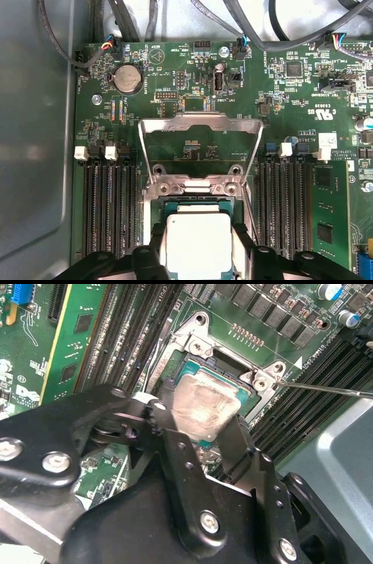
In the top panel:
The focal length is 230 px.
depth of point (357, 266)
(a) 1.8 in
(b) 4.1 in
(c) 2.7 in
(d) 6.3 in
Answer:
d
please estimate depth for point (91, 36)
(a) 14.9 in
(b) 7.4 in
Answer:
b
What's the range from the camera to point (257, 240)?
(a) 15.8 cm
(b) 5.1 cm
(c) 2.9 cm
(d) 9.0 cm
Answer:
a
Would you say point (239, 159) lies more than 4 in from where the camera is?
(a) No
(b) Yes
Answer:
b
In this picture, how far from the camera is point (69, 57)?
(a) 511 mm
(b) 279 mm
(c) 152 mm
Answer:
c
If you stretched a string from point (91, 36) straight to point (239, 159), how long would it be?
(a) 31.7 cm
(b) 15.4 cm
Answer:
b
